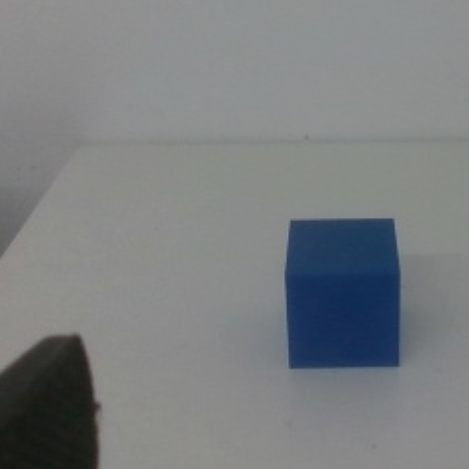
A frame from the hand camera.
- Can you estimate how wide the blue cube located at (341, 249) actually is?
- 0.050 meters or so.
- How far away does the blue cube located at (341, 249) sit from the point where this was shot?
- I'd say 0.418 meters.
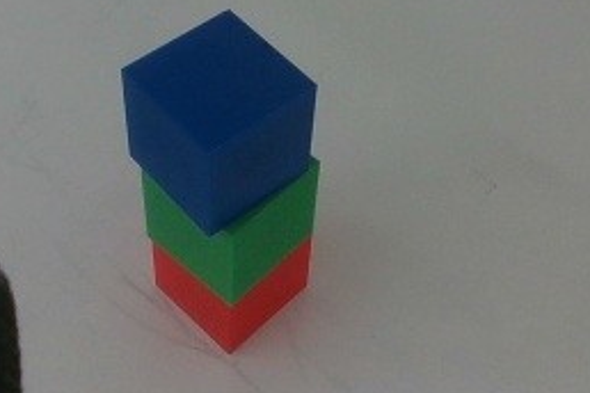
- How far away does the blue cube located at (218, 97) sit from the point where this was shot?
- I'd say 0.371 meters.
